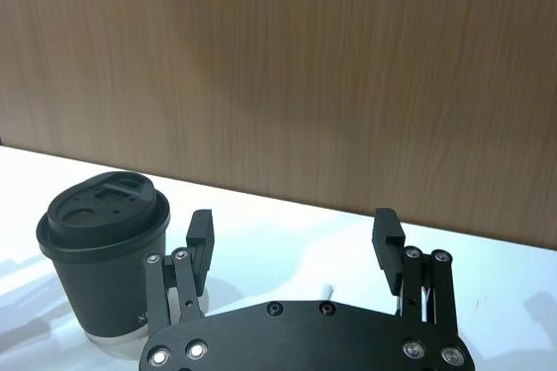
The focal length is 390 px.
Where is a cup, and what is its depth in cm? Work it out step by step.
Pixel: (96, 231)
Endpoints: (62, 285), (164, 231)
Apparent size = √((164 − 62)² + (285 − 231)²) = 115 px
Actual size ≈ 7.5 cm
Distance from the camera = focal length × actual size ÷ apparent size = 390 × 7.5 ÷ 115 = 25.4 cm
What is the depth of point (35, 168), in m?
0.552
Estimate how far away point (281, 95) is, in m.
0.434
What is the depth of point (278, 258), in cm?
37.9
